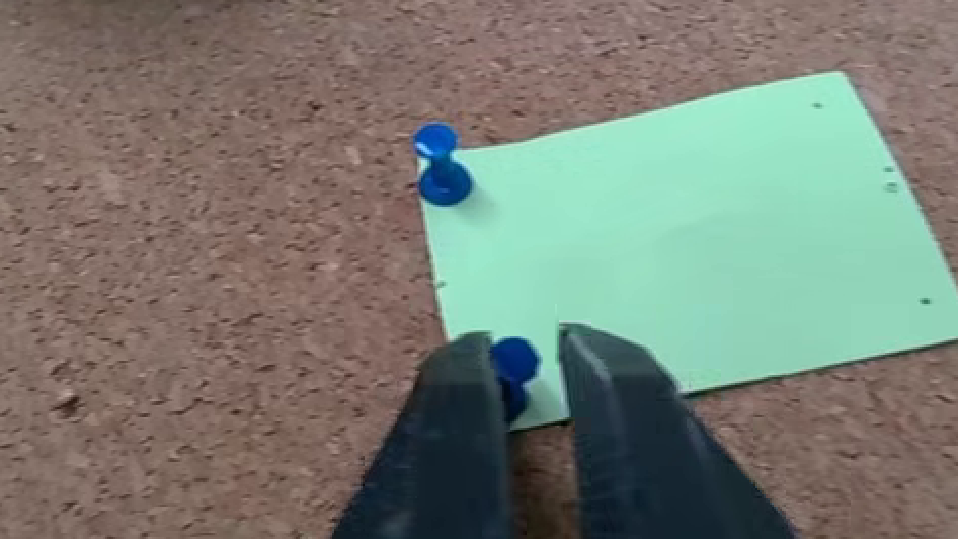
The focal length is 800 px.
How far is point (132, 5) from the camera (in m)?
0.162
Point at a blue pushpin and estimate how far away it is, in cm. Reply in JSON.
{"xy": [446, 181], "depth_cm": 12.9}
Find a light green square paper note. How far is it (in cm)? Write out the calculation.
Location: (738, 232)
Edge pixels: (438, 298), (914, 201)
Size in the image = sqrt((914 - 438)^2 + (298 - 201)^2) = 486 px
Actual size: about 8.0 cm
Distance from the camera = focal length * actual size / size in the image = 800 * 8.0 / 486 = 13.2 cm
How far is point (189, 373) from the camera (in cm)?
11.3
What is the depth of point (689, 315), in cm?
11.7
